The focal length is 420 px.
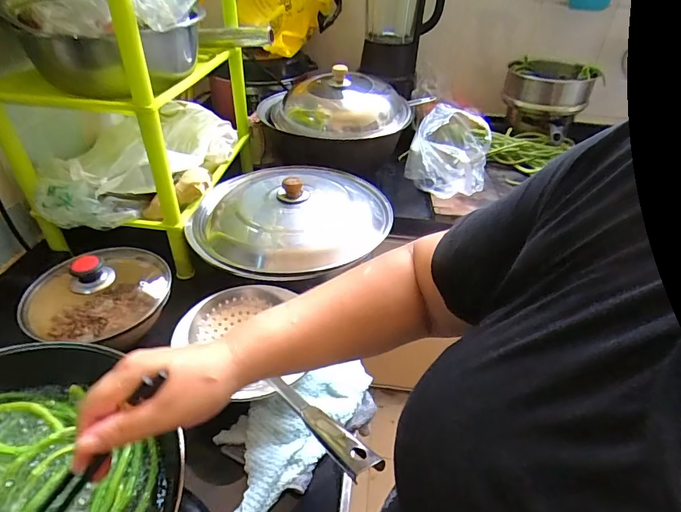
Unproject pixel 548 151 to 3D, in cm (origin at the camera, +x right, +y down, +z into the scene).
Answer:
(53.9, -27.1, 109.5)

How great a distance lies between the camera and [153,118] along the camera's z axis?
590 millimetres

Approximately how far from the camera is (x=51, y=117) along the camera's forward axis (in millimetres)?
768

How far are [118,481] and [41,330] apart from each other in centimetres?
33.3

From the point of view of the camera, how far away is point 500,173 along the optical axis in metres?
1.094

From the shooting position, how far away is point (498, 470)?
0.679 ft

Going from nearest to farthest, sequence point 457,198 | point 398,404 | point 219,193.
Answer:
point 219,193, point 457,198, point 398,404

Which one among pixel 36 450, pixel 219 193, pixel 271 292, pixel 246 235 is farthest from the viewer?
pixel 219 193

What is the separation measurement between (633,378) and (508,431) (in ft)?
0.204

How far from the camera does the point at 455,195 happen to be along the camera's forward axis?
960 millimetres

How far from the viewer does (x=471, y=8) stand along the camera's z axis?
48.97 inches

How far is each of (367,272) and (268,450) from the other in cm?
26.8

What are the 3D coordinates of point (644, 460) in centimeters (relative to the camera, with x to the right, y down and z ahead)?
(12.0, 8.1, 16.7)

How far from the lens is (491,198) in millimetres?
984

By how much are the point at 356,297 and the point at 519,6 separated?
1450 millimetres

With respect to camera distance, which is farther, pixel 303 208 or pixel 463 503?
pixel 303 208

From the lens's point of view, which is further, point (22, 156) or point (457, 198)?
point (457, 198)

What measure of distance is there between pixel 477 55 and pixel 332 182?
0.860 m

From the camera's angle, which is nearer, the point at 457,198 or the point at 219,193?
the point at 219,193

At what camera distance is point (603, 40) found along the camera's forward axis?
4.068ft

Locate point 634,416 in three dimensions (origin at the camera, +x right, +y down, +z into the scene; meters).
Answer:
(0.122, 0.067, 0.175)

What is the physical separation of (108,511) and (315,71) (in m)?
1.138

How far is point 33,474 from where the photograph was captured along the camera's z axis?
1.240 ft
